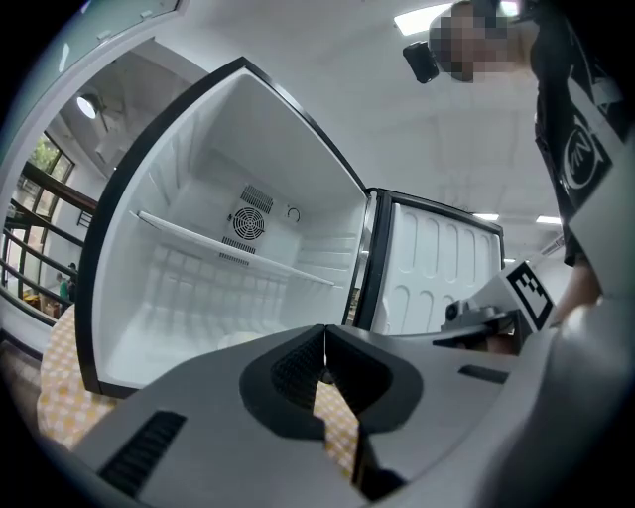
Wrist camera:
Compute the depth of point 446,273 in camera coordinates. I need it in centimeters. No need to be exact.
28 centimeters
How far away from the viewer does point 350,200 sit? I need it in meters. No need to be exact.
0.38 meters
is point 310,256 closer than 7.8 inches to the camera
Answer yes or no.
no
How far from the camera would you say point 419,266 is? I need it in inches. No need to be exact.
12 inches
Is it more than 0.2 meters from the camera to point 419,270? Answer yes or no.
yes
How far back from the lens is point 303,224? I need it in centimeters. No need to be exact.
47 centimeters
